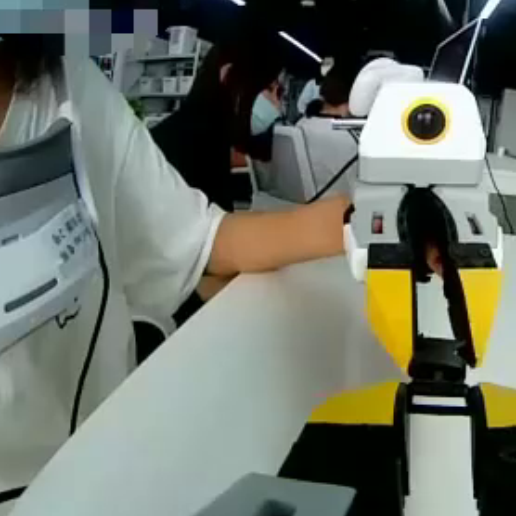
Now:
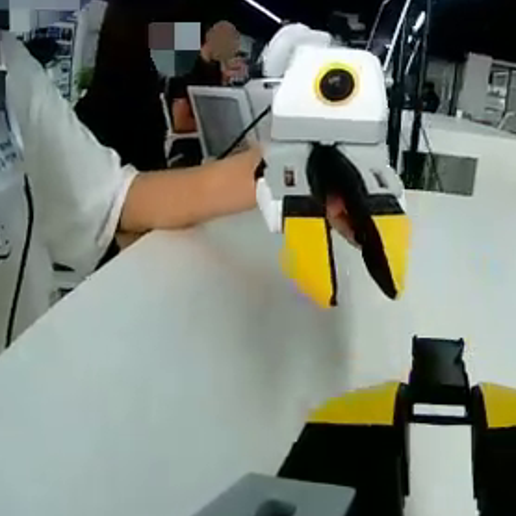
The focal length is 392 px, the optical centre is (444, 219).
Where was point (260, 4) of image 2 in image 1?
[298, 40]
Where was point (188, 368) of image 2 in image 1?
hidden
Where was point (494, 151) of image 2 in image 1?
out of view
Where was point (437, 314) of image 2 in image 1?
out of view
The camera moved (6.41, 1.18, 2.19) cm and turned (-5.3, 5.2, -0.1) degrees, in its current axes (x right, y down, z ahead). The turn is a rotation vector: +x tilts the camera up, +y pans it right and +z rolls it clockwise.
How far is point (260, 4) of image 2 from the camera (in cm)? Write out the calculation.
Match in image 1: (298, 40)
Lens distortion: too large to triangulate
Depth ≈ 460.7 cm
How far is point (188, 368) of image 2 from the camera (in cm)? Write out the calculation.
Match in image 1: hidden, so can't triangulate
Depth ≈ 17.8 cm
